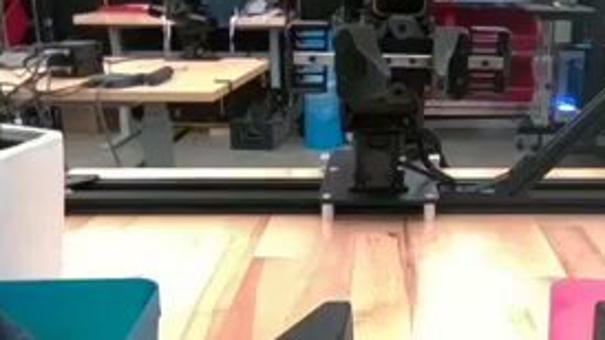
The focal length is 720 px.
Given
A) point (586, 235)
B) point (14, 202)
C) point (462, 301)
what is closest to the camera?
point (14, 202)

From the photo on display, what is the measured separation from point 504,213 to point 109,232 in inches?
16.58

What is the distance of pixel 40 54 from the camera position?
221.9 centimetres

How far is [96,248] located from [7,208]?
9.07 inches

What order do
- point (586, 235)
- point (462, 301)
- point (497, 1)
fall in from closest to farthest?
point (462, 301) < point (586, 235) < point (497, 1)

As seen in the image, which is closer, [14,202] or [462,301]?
[14,202]

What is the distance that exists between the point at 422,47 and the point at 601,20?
10.537ft

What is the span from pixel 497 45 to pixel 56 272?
400 mm

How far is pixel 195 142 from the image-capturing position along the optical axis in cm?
259.5

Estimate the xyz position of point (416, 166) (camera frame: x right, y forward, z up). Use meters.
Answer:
(0.133, 0.819, 0.004)

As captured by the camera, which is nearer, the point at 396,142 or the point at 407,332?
the point at 407,332

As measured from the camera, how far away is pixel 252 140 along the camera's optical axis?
7.415 ft

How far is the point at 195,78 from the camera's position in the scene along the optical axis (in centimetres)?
217.6

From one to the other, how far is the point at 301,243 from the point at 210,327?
18.5 cm

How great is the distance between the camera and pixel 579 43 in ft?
11.54

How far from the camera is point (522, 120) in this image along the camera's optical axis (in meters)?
3.58

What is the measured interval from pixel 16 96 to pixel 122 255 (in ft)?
4.66

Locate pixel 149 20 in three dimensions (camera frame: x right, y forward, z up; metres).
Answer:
(-0.703, 3.566, 0.697)

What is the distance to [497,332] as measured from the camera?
1.703 ft

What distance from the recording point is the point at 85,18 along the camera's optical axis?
371.3cm

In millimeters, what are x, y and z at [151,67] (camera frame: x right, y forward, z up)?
(-457, 2343, 315)

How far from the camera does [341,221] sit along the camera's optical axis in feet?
2.55

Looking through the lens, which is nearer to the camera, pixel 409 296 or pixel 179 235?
pixel 409 296
